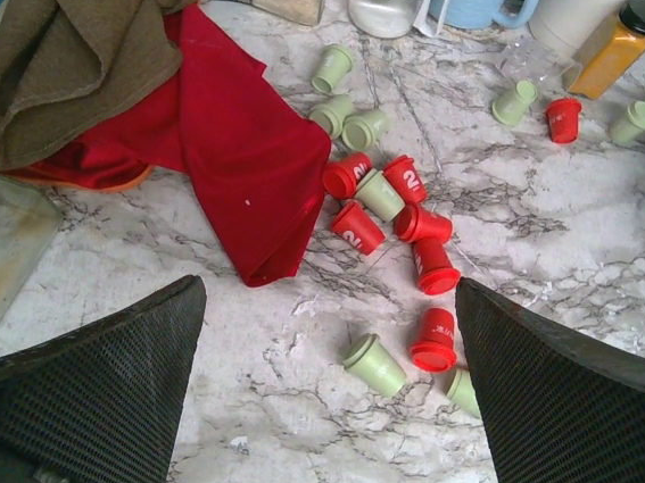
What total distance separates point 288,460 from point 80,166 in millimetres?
279

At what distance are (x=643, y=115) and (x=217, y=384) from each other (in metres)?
0.50

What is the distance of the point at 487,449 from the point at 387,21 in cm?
44.2

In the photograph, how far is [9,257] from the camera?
341 millimetres

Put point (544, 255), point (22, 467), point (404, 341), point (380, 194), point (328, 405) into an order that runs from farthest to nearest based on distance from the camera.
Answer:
point (544, 255), point (380, 194), point (404, 341), point (328, 405), point (22, 467)

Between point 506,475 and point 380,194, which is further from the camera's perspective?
point 380,194

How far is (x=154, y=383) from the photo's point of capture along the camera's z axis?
11.2 cm

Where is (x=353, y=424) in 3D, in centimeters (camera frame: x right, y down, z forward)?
(2.3, 13.6, 33.3)

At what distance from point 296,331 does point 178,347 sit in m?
0.23

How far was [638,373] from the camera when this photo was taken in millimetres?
71

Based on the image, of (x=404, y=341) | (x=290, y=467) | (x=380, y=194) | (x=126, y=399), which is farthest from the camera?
(x=380, y=194)

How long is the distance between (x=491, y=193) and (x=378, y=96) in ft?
0.52

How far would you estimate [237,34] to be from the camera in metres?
0.48

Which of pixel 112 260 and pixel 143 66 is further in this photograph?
pixel 143 66

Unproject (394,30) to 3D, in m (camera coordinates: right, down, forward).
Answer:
(0.083, -0.243, 0.503)

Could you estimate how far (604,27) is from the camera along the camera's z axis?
1.534 ft

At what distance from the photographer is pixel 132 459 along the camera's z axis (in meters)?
0.10

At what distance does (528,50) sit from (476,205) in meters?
0.21

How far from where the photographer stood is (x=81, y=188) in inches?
14.42

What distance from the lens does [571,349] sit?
0.279ft

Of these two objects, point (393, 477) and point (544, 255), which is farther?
point (544, 255)

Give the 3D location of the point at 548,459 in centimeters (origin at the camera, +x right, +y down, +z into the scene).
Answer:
(4.4, 4.2, 8.5)

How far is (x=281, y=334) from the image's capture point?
352 mm
